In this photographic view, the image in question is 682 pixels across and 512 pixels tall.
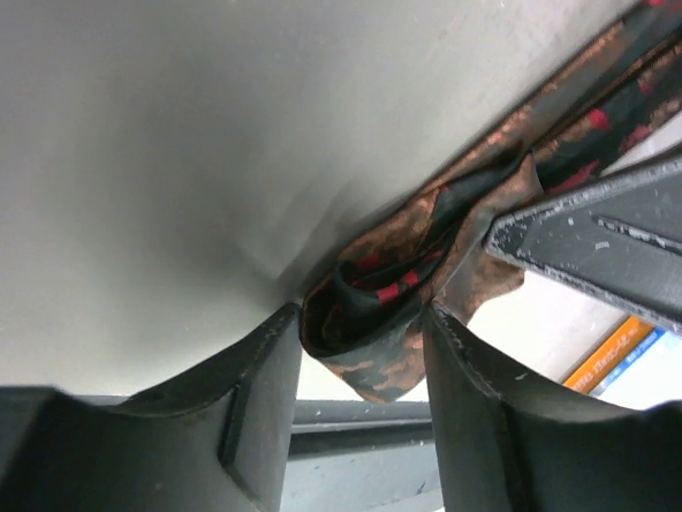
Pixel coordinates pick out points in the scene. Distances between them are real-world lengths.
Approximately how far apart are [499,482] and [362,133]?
8.6 cm

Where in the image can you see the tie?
(379, 285)

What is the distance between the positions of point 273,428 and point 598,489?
0.074 m

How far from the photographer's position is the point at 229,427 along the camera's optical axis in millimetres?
71

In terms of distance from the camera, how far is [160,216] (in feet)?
0.336

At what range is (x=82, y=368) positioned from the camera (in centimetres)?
11.9

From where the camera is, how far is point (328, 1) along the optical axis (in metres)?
0.091

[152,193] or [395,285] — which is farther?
[395,285]

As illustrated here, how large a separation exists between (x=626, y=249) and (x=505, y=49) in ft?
0.246

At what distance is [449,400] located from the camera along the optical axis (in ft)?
0.305

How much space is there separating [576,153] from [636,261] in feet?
0.146

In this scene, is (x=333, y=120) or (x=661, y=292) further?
(x=661, y=292)

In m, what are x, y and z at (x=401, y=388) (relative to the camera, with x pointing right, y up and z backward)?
(0.022, -0.047, -0.162)

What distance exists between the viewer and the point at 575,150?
15.9 cm

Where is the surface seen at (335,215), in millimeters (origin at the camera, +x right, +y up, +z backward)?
(-1, 12, -131)

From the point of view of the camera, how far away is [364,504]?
0.317 m

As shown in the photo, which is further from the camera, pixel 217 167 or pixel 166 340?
pixel 166 340

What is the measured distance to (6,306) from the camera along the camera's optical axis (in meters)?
0.097
